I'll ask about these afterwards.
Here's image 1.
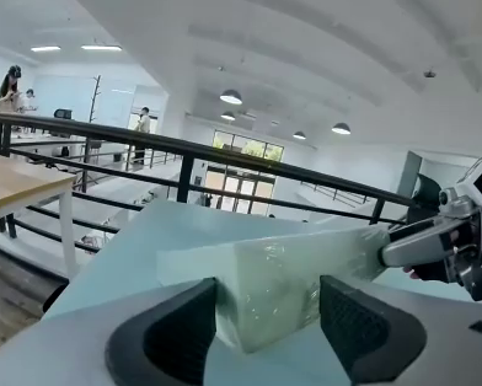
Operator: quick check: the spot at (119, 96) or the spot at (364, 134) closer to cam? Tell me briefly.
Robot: Should be the spot at (119, 96).
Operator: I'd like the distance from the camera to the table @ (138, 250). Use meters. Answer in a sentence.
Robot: It's roughly 0.41 meters from the lens.
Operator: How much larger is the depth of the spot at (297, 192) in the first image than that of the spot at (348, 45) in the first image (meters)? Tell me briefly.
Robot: 5.31 meters behind.
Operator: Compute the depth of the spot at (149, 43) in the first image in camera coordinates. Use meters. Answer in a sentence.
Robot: It's about 2.55 meters away.
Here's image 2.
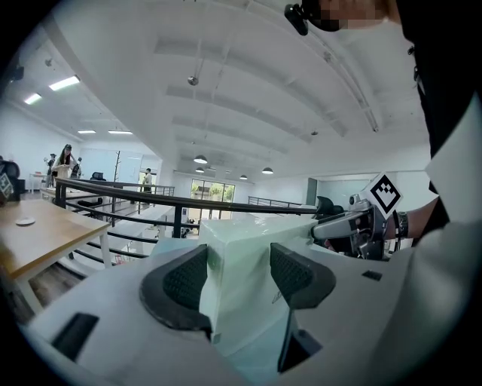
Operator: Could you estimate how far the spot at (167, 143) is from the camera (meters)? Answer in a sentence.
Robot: That's 4.25 meters.
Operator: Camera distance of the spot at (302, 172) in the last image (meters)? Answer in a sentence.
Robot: It's roughly 4.93 meters from the lens.
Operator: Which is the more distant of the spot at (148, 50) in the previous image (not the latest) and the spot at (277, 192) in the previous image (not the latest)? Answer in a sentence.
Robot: I think the spot at (277, 192) in the previous image (not the latest).
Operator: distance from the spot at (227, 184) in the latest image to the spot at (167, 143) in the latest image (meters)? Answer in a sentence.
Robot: It's about 3.97 meters.
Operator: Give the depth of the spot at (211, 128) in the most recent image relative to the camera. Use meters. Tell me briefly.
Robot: About 4.23 meters from the camera.
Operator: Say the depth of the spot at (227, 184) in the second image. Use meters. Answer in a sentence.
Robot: The camera is 6.98 meters from the spot at (227, 184) in the second image.
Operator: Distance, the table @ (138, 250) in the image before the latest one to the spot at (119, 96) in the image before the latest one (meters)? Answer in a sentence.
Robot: That's roughly 5.58 meters.
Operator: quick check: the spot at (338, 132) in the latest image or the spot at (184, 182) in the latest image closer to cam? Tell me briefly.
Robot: the spot at (338, 132) in the latest image
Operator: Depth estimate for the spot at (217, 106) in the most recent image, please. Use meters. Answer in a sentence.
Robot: I'd estimate 3.09 meters.
